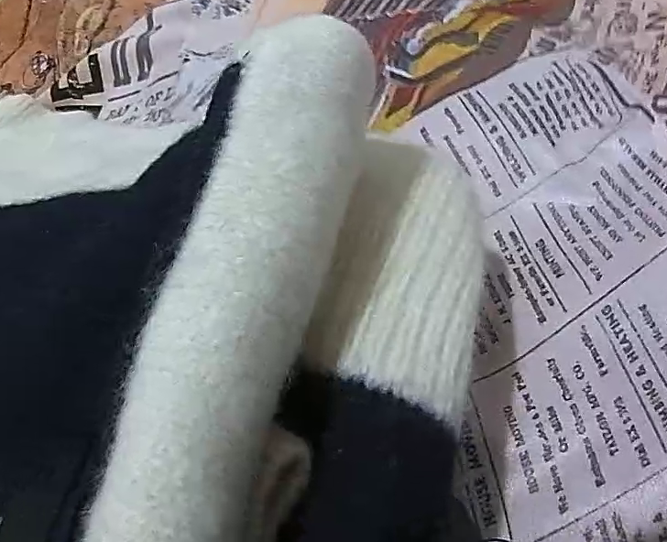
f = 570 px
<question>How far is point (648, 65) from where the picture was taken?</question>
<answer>171 millimeters</answer>
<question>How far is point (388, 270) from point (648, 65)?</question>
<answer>143 millimeters</answer>
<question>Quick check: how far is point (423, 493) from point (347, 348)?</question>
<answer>29 millimeters</answer>
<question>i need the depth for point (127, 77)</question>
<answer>330 millimeters</answer>
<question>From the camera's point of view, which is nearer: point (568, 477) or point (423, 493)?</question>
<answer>Point (423, 493)</answer>
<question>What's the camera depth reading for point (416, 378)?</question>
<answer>101 millimeters</answer>
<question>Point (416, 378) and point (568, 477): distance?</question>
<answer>46 millimeters</answer>
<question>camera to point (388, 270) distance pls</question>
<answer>107 millimeters</answer>
